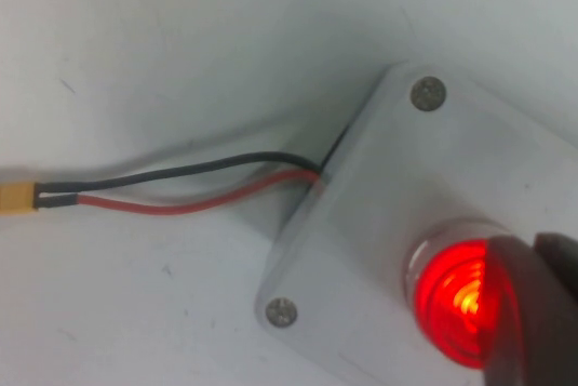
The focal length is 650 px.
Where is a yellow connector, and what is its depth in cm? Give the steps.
Pixel: (9, 198)
Opposite edges: (9, 183), (11, 214)
Size in pixels = sqrt((11 - 9)^2 + (214 - 183)^2) = 31 px
Physical size: about 1.1 cm
Depth = focal length * physical size / size in pixels = 650 * 1.1 / 31 = 23.1 cm
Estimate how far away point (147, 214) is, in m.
0.223
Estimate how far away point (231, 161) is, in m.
0.217
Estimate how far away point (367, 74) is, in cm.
20.9
